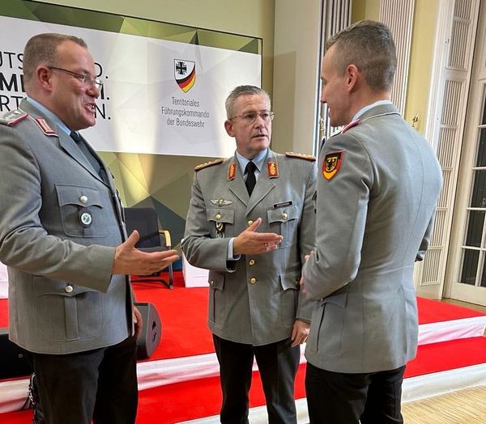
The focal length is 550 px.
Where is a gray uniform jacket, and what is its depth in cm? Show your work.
Pixel: (368, 243)
Edge pixels: (354, 371), (388, 104)
Size in the image = sqrt((388 - 354)^2 + (371 - 104)^2) = 269 px
Physical size ≈ 68.5 cm
Distance = focal length * physical size / size in the image = 550 * 68.5 / 269 = 140.1 cm
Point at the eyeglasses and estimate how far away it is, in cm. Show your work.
Pixel: (82, 78)
Edge pixels: (48, 66), (102, 86)
Size in the image = sqrt((102 - 48)^2 + (86 - 66)^2) = 58 px
Physical size ≈ 16.7 cm
Distance = focal length * physical size / size in the image = 550 * 16.7 / 58 = 158.4 cm
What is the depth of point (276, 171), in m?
1.843
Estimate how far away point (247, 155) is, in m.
1.873
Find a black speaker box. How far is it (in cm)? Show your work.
Pixel: (148, 330)
Edge pixels: (147, 357), (149, 303)
Size in the image = sqrt((149 - 147)^2 + (357 - 303)^2) = 54 px
Physical size ≈ 25.4 cm
Distance = focal length * physical size / size in the image = 550 * 25.4 / 54 = 258.7 cm
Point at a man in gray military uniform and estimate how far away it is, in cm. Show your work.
Pixel: (255, 256)
Edge pixels: (248, 86), (270, 421)
Size in the image = sqrt((270 - 248)^2 + (421 - 86)^2) = 336 px
Physical size ≈ 111.7 cm
Distance = focal length * physical size / size in the image = 550 * 111.7 / 336 = 182.8 cm
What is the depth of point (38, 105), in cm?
154.8
